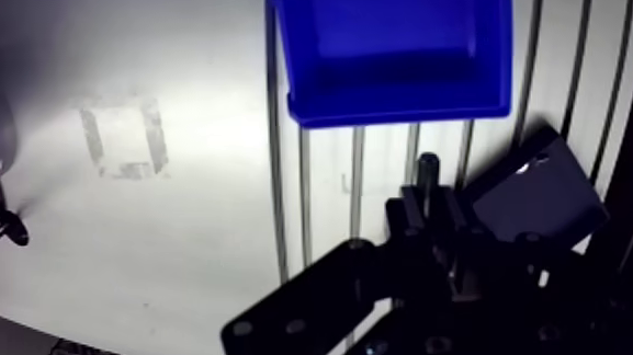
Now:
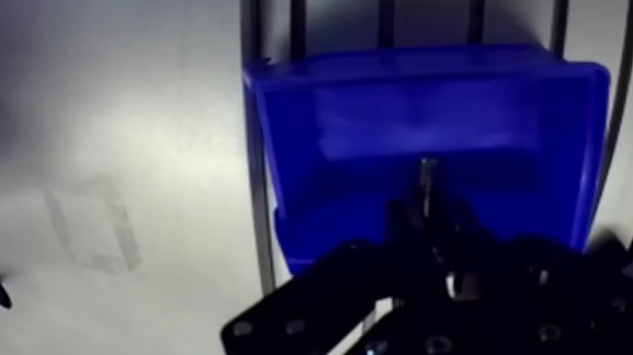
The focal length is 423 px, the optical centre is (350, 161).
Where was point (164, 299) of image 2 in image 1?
[184, 196]
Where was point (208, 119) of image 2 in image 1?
[236, 31]
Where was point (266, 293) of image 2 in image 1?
[273, 176]
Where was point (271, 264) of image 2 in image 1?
[278, 151]
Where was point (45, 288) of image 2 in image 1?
[68, 211]
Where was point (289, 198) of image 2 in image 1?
[299, 85]
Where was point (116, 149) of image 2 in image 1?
[156, 62]
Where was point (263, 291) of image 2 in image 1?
[272, 175]
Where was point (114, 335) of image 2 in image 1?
[132, 247]
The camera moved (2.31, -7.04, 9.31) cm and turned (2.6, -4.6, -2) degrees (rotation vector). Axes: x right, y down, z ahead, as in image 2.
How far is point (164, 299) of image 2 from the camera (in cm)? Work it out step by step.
In image 1: (184, 196)
Lens distortion: too large to triangulate
Depth ≈ 32.4 cm
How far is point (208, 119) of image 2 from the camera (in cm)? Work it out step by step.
In image 1: (236, 31)
Lens distortion: too large to triangulate
Depth ≈ 25.0 cm
